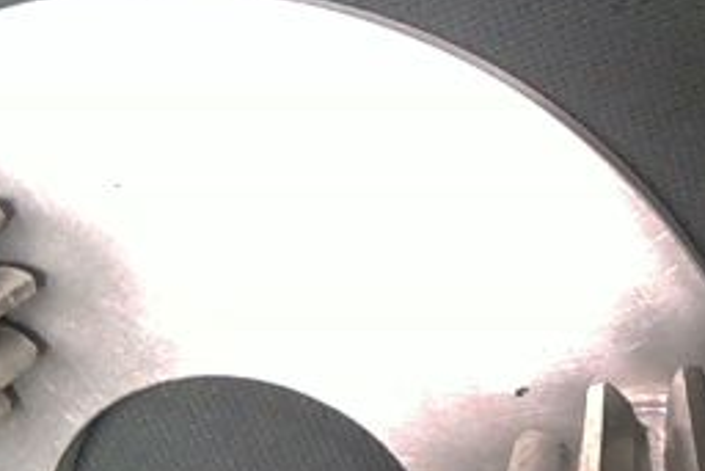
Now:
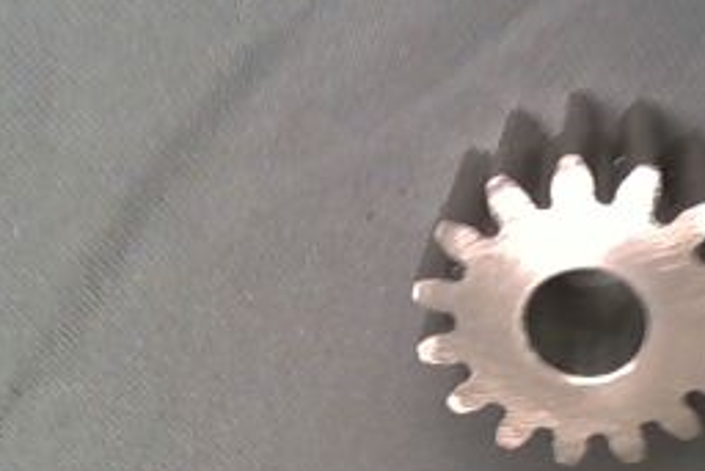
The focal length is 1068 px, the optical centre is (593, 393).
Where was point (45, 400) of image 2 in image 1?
out of view
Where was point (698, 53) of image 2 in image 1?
out of view
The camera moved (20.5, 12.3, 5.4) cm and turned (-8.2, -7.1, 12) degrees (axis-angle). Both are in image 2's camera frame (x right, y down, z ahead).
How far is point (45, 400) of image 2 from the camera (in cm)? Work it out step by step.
Match in image 1: out of view, so can't triangulate
Depth ≈ 16.3 cm
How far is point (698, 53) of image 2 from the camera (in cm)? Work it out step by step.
Match in image 1: out of view, so can't triangulate
Depth ≈ 13.4 cm
